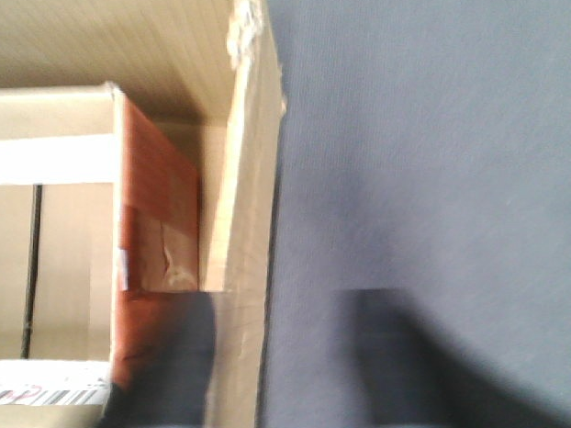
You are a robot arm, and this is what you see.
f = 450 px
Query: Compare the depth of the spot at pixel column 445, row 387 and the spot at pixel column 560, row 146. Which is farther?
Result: Ranking the spot at pixel column 445, row 387 and the spot at pixel column 560, row 146 by depth, the farther comes out as the spot at pixel column 560, row 146.
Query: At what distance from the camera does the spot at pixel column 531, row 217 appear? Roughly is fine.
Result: From the lens, the spot at pixel column 531, row 217 is about 32 centimetres away.
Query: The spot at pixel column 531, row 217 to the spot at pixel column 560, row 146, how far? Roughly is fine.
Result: The spot at pixel column 531, row 217 and the spot at pixel column 560, row 146 are 6 centimetres apart.
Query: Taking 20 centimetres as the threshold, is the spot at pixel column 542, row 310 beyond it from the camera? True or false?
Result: True.
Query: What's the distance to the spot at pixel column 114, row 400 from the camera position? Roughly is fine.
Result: From where the picture was taken, the spot at pixel column 114, row 400 is about 8 centimetres away.
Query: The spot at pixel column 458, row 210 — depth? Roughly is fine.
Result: In camera coordinates, the spot at pixel column 458, row 210 has a depth of 33 centimetres.
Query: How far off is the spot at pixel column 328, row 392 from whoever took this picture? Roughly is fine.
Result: The spot at pixel column 328, row 392 appears at a camera distance of 30 centimetres.
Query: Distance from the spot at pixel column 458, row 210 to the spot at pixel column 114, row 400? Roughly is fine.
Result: The distance separating the spot at pixel column 114, row 400 and the spot at pixel column 458, row 210 is roughly 30 centimetres.
